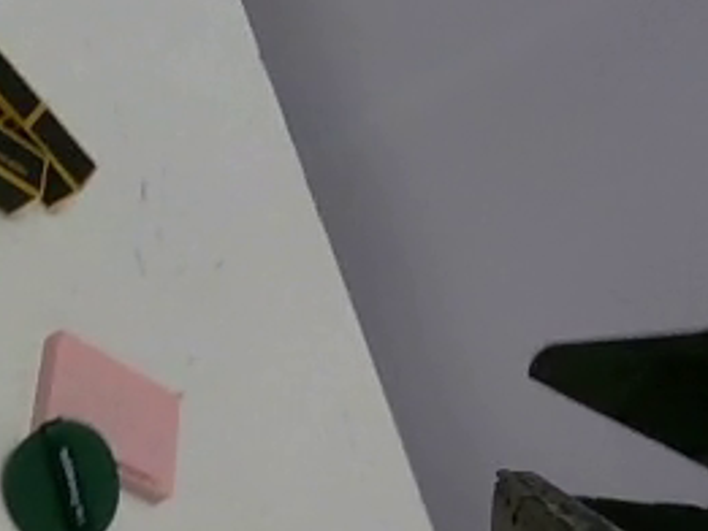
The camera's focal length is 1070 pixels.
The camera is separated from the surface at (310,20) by 754 millimetres.
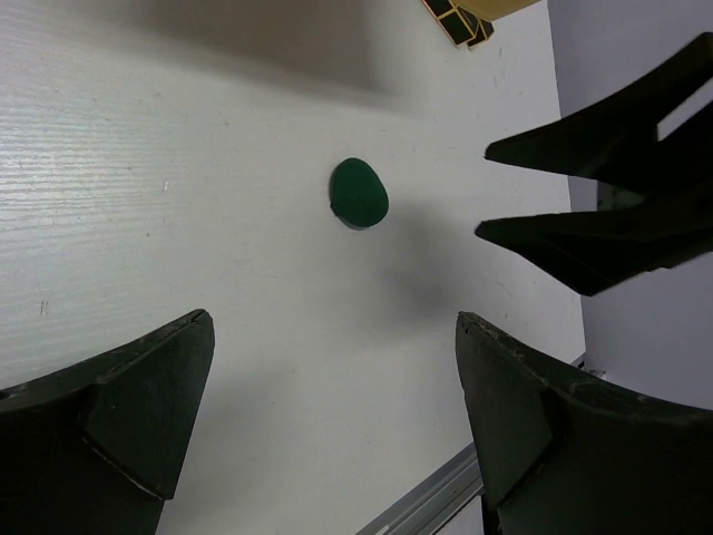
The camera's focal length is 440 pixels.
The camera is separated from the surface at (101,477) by 83 millimetres.
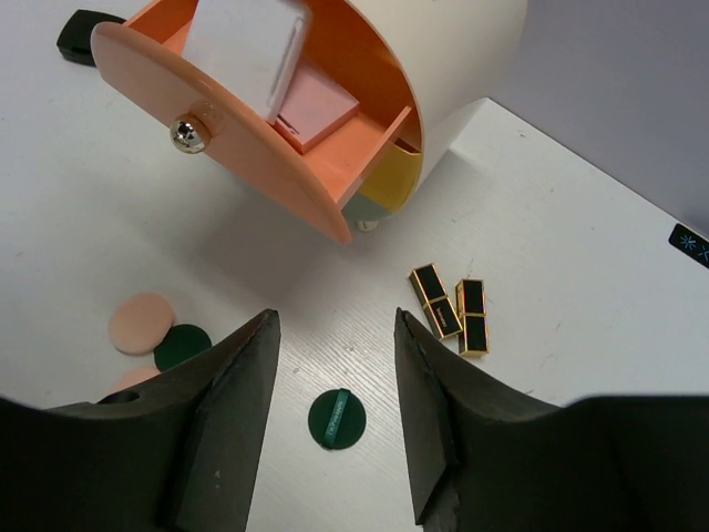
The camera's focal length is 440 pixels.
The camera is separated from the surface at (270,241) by 455 millimetres.
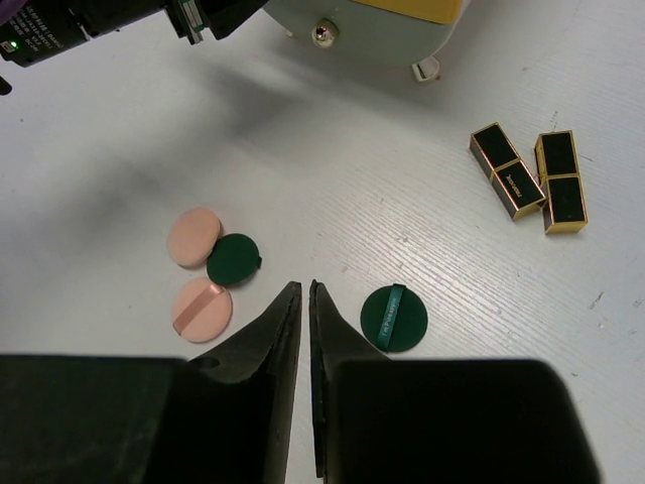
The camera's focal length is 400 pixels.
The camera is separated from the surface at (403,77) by 372 millimetres.
